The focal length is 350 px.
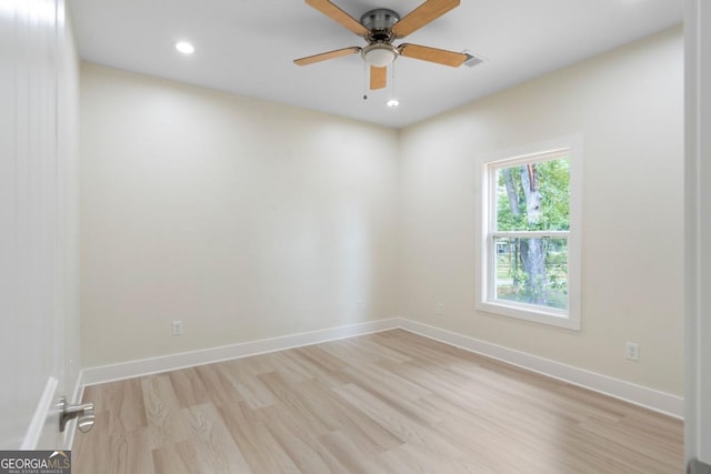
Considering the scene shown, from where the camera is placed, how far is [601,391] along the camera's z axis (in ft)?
9.40

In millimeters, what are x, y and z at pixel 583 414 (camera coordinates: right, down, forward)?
(1644, 1280, 2516)

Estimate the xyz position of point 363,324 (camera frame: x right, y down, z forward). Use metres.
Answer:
(0.11, 1.16, 4.60)

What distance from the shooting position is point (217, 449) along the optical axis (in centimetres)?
211

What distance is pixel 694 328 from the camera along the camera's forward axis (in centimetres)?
46

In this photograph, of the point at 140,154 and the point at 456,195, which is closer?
the point at 140,154

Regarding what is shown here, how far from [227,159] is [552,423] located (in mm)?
3637

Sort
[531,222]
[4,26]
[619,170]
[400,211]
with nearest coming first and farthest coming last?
1. [4,26]
2. [619,170]
3. [531,222]
4. [400,211]

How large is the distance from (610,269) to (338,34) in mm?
2849

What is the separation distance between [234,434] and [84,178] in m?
2.45

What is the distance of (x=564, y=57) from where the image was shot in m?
2.93

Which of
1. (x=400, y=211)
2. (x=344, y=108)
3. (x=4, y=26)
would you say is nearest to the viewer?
(x=4, y=26)

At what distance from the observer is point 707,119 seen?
438mm

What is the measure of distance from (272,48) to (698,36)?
9.50ft

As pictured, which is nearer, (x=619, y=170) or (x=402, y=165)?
(x=619, y=170)

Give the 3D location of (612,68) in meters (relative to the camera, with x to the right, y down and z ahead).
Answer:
(2.07, -1.36, 2.81)

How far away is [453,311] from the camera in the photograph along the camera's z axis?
414cm

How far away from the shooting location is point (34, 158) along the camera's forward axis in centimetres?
55

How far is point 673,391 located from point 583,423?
29.5 inches

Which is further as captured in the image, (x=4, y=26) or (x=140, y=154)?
(x=140, y=154)

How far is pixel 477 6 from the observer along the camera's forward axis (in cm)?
230

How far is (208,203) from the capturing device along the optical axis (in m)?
3.55

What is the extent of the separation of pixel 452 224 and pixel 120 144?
3.49 m
